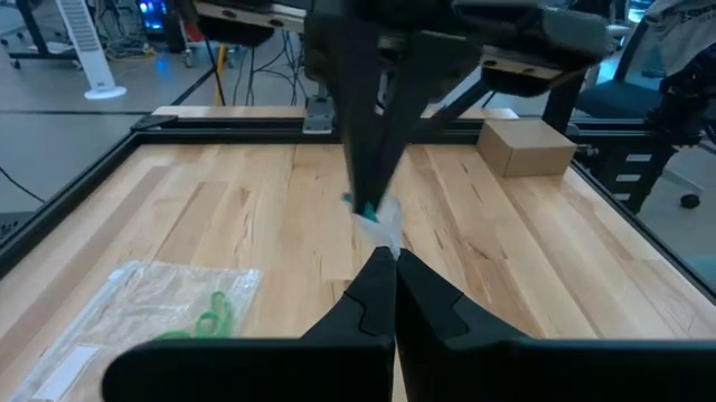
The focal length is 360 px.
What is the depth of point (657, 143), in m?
0.659
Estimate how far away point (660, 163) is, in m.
0.676
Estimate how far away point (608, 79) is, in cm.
203.9
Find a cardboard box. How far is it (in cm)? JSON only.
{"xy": [526, 146], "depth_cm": 53.6}
